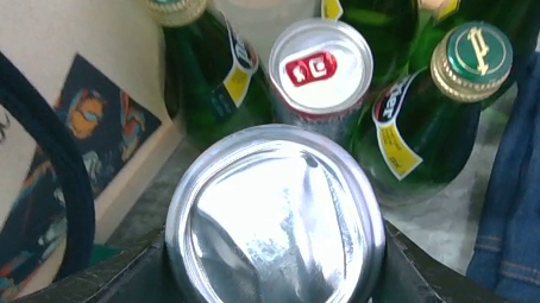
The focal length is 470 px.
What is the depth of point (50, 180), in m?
0.22
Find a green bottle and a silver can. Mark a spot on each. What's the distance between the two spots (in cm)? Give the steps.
Green bottle: at (413, 143), depth ≈ 23.3 cm
Silver can: at (276, 235), depth ≈ 11.2 cm
Gap in the image plane ≈ 7.0 cm
Depth gap = 23.3 - 11.2 = 12.1 cm
Straight-line distance = √(gap in the image plane² + depth gap²) = √(7.0² + 12.1²) = 14.0 cm
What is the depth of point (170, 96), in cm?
25.9
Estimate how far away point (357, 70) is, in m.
0.23
